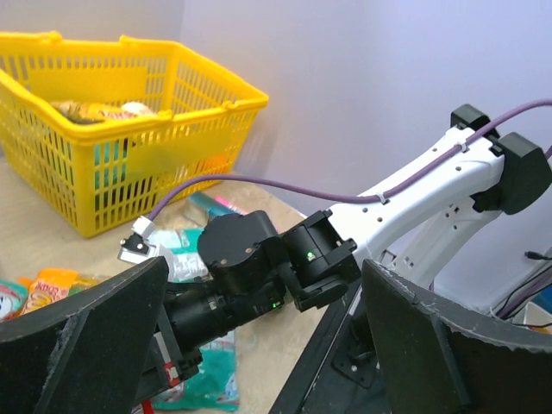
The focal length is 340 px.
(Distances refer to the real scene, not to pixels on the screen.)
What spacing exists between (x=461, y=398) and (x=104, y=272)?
0.588 m

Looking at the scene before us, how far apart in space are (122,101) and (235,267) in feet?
2.245

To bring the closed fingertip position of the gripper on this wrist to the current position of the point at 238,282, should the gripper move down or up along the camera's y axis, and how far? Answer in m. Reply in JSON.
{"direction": "down", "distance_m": 0.039}

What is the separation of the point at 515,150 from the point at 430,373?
33.9cm

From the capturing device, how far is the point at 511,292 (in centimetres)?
73.6

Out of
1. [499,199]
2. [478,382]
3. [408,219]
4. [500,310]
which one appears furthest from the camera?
[500,310]

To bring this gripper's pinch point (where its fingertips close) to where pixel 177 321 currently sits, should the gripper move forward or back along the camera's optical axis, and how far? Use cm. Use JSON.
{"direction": "forward", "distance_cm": 17.0}

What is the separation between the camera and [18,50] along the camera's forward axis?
1.881 ft

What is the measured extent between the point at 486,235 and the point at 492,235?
0.013 metres

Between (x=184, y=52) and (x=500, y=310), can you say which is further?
(x=184, y=52)

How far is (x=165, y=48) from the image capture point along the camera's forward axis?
0.806m

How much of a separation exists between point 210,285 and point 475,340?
297mm

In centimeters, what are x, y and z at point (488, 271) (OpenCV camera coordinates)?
(47.1, 14.0, 75.7)

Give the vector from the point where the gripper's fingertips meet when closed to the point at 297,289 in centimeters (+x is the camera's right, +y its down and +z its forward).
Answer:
(2.3, 5.2, 17.4)

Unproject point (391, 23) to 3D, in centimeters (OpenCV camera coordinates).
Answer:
(21.5, -36.4, 65.2)

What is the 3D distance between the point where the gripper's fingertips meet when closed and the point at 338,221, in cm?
21.0

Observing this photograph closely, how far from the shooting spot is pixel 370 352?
1.947ft

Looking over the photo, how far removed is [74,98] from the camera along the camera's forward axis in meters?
0.691

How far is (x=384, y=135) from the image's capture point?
74.7 cm

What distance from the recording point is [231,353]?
0.494 m

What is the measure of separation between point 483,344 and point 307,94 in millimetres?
792

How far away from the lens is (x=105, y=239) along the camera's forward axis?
1.973ft

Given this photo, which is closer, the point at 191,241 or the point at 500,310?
the point at 191,241

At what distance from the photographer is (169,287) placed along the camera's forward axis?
0.345 metres

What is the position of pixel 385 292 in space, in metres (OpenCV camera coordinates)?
(0.035, 0.028, 0.113)

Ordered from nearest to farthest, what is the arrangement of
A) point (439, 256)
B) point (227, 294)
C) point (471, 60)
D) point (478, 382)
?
point (478, 382), point (227, 294), point (439, 256), point (471, 60)

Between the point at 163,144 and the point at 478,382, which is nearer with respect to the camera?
the point at 478,382
